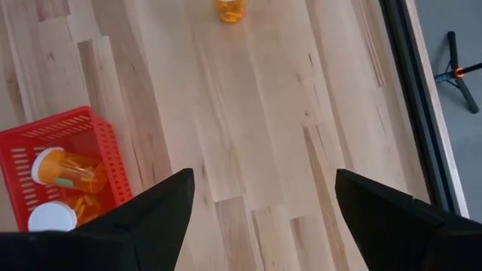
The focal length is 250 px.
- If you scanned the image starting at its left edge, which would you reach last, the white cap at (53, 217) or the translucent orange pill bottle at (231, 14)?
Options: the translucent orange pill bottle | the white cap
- the translucent orange pill bottle
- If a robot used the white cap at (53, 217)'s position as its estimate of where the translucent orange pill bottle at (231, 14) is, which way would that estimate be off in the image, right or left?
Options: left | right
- left
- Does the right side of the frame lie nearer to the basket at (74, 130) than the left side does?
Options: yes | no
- no
